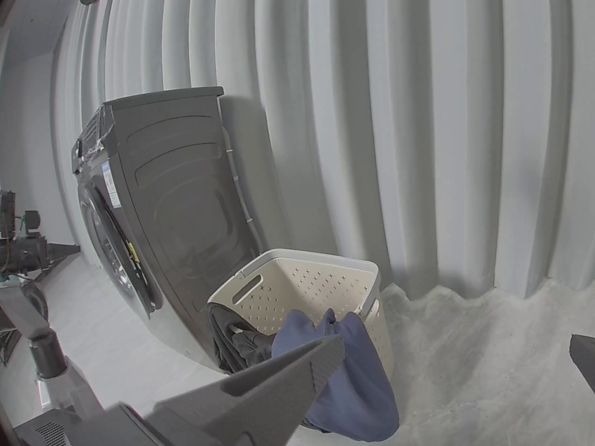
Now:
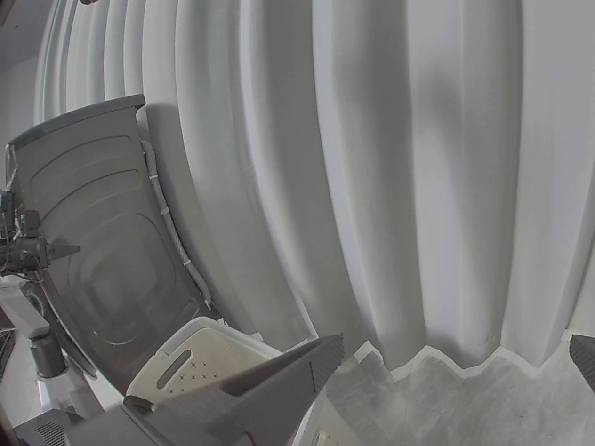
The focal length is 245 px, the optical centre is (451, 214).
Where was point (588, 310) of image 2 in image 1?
[561, 262]
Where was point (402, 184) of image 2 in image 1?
[427, 158]
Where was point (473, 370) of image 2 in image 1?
[474, 301]
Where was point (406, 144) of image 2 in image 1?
[430, 132]
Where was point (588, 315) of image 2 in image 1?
[561, 266]
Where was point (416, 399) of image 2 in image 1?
[431, 324]
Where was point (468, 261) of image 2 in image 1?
[470, 208]
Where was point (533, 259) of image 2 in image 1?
[514, 210]
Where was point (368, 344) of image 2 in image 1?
[394, 285]
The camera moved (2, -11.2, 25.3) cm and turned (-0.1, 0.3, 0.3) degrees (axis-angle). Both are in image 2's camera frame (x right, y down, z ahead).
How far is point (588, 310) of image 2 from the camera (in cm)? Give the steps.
In image 1: (561, 262)
Lens distortion: too large to triangulate
Depth: about 63.3 cm
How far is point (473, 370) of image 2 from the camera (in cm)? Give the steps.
In image 1: (474, 301)
Lens distortion: too large to triangulate
Depth: about 62.9 cm
